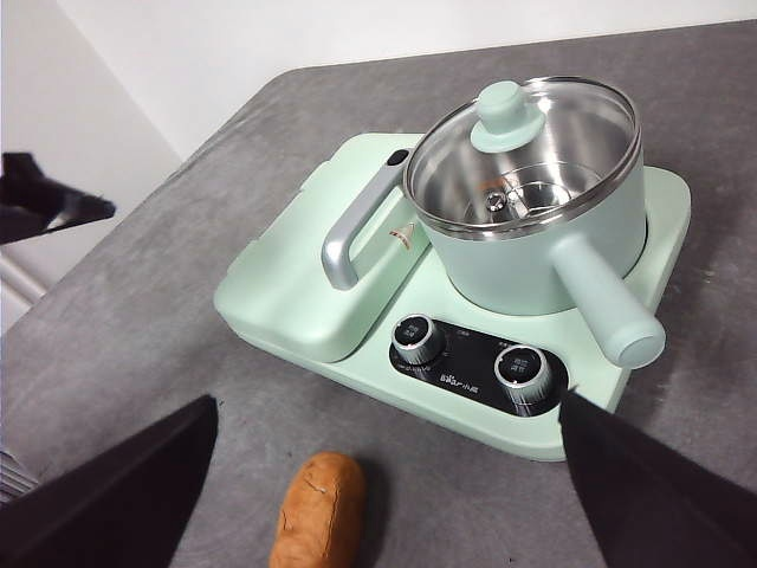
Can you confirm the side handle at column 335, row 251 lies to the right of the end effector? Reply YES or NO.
NO
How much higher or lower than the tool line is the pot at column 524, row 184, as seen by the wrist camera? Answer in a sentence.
It's 3mm up.
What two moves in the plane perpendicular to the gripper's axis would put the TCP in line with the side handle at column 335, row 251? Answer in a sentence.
Move 41mm to the left and 54mm down.
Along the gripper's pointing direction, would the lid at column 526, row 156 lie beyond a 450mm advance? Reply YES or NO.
NO
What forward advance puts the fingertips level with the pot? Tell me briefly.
Estimated 258mm.
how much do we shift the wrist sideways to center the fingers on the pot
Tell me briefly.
92mm to the right.
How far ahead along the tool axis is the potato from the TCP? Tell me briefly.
161mm more.
